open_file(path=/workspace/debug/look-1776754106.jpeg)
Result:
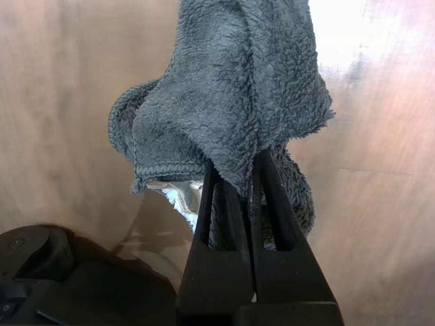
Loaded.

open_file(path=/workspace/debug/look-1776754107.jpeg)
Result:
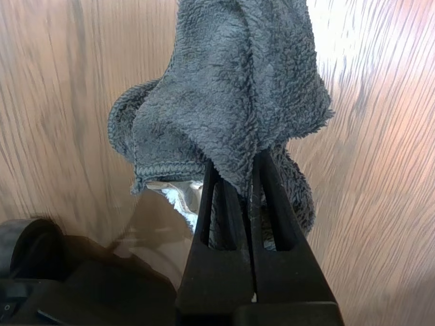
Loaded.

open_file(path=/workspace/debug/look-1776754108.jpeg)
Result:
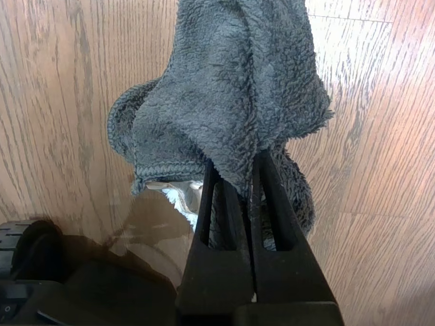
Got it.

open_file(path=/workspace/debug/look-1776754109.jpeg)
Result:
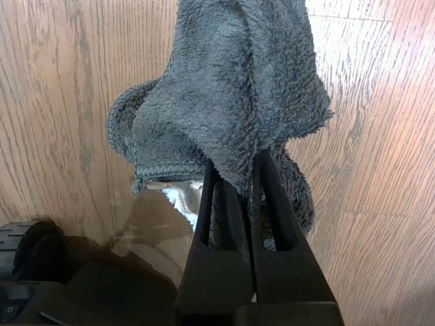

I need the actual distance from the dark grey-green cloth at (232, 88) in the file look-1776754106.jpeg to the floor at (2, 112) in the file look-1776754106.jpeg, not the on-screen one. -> about 49.1 centimeters
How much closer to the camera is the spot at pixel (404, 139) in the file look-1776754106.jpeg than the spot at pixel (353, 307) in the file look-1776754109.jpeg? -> 15.0 centimeters
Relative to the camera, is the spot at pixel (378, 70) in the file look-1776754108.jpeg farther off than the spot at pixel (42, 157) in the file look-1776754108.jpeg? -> no
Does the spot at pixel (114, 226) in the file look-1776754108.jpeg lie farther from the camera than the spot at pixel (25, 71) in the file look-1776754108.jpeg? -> yes
